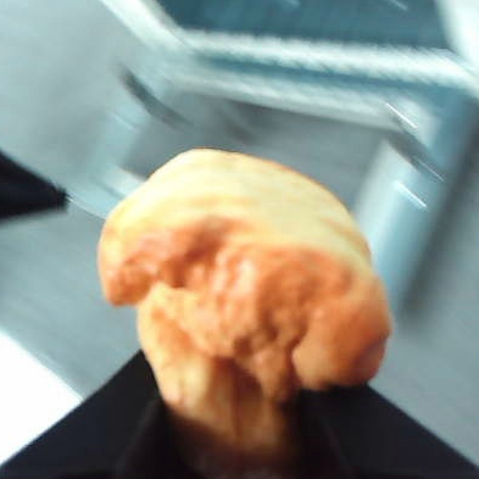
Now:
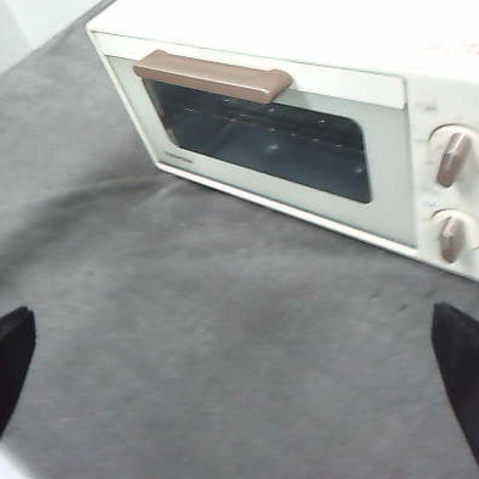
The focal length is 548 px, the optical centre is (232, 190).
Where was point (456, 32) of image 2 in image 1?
out of view
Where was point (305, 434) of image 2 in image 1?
hidden
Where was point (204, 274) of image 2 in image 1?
hidden
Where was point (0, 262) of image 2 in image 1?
hidden
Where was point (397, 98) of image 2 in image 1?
out of view
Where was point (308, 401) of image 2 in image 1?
hidden
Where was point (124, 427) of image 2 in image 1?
hidden
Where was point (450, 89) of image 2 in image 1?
out of view
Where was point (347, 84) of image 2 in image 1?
out of view
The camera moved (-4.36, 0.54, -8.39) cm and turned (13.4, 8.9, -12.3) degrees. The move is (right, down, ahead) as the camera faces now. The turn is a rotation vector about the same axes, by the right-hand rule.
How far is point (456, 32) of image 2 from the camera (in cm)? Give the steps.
In image 1: out of view, so can't triangulate
Estimated depth ≈ 32.8 cm
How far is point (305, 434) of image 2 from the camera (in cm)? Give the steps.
In image 1: hidden, so can't triangulate
Estimated depth ≈ 39.0 cm
